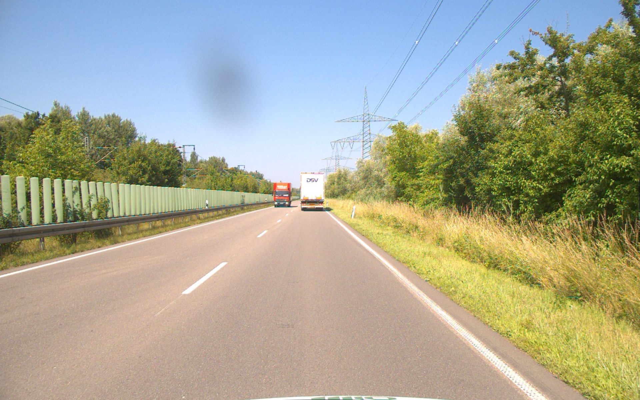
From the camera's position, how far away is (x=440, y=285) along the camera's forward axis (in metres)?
9.50

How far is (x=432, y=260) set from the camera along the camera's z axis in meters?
12.6

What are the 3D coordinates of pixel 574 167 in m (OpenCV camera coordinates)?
(7.25, -0.81, 15.65)

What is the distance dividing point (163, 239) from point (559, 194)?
13647mm

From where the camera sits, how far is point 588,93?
14.2 m

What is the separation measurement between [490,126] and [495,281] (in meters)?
13.6

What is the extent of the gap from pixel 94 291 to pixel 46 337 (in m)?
3.04

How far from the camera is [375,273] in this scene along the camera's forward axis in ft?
36.1

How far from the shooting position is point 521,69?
21973mm

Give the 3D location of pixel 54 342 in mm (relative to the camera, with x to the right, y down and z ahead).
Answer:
(-2856, 1465, 5674)

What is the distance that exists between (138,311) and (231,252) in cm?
766

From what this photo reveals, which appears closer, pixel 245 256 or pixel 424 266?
pixel 424 266

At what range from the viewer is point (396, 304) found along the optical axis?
7.86 metres

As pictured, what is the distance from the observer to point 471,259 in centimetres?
1386

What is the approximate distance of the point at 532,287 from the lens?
9332 millimetres

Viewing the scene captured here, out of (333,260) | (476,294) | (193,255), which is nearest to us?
(476,294)

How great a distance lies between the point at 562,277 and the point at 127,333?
667 centimetres

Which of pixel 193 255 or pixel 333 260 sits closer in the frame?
pixel 333 260

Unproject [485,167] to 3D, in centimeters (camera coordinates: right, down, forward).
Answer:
(679, -118, 2273)

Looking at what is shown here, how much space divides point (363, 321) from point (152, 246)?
11371 mm

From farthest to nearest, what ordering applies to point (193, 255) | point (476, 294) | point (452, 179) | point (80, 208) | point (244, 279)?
point (452, 179) → point (80, 208) → point (193, 255) → point (244, 279) → point (476, 294)

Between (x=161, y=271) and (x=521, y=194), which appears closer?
(x=161, y=271)

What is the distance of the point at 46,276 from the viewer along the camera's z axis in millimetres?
10421
